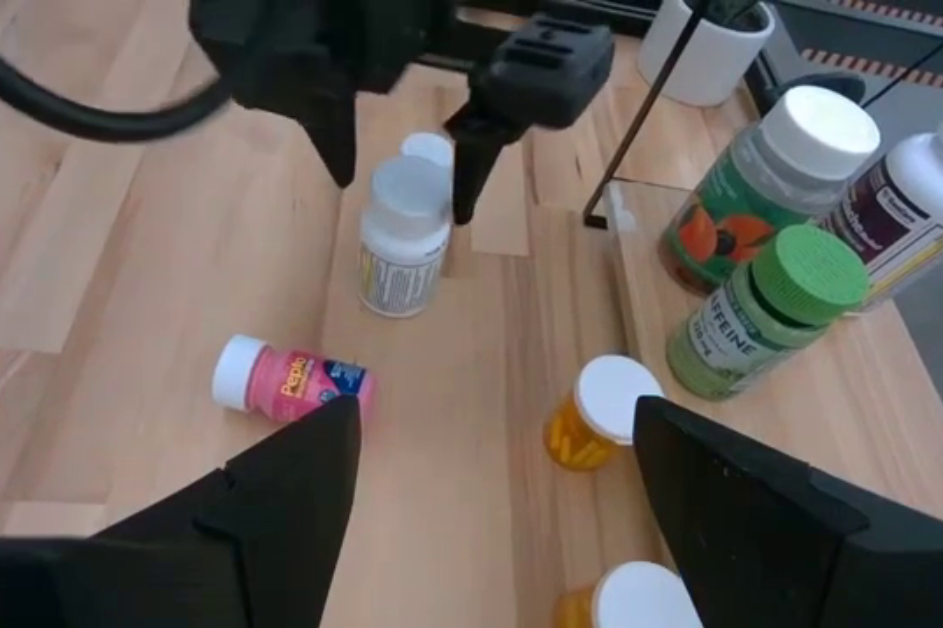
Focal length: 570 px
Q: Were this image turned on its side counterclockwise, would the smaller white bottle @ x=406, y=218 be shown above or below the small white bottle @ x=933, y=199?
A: Below.
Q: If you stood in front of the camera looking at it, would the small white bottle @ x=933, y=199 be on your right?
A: No.
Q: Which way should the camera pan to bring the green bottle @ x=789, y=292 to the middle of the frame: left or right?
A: Right.
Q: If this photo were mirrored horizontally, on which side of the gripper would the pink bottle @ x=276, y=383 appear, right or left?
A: Right.
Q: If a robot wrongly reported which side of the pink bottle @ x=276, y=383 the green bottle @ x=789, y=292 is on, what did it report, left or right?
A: Left.
